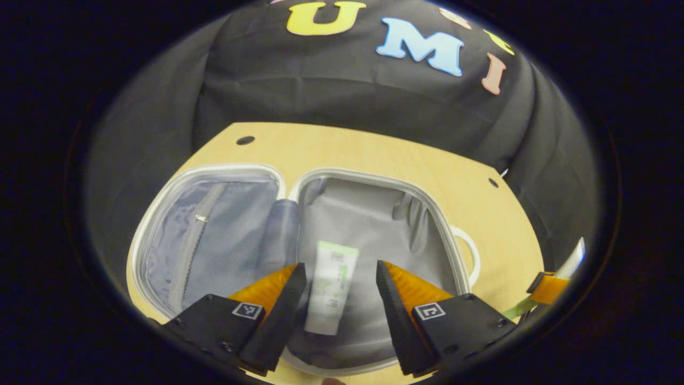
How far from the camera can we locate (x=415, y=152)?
1.808 ft

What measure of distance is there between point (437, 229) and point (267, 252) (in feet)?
0.81

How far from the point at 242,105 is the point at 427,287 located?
1019mm

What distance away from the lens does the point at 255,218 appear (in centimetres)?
20.4

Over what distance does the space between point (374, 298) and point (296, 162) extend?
366mm

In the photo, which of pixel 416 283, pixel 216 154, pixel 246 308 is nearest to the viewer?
pixel 246 308

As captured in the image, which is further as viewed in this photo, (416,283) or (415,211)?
(415,211)

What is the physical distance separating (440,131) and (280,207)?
837 millimetres

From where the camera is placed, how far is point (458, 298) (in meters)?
0.06

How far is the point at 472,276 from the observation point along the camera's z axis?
209 millimetres

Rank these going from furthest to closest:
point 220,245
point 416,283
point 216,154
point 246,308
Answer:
point 216,154 > point 220,245 > point 416,283 > point 246,308

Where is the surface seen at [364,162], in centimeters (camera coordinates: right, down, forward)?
(6.1, -10.1, 44.3)

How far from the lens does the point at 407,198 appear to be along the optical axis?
281mm

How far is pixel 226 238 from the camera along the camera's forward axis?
177 millimetres

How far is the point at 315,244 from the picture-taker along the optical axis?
238mm

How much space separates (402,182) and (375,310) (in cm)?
22.8

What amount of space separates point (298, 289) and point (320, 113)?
2.582ft

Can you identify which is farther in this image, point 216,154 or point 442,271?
point 216,154

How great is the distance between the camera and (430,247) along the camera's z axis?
242 millimetres

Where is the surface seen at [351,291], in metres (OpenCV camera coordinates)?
(0.014, 0.147, 0.200)

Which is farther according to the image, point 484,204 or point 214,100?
point 214,100

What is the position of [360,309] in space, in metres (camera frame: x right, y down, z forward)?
(0.026, 0.171, 0.179)

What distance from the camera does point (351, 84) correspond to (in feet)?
1.92
